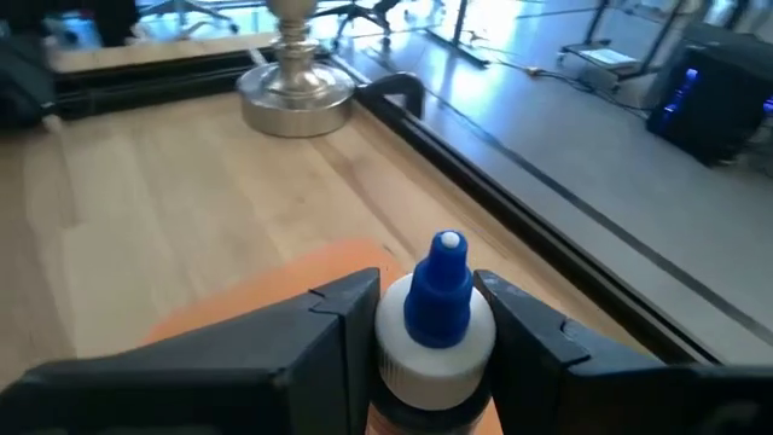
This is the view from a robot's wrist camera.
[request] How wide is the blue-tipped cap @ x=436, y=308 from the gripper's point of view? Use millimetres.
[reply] About 12 mm
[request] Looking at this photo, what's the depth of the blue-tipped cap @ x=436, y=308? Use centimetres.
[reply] About 7.6 cm
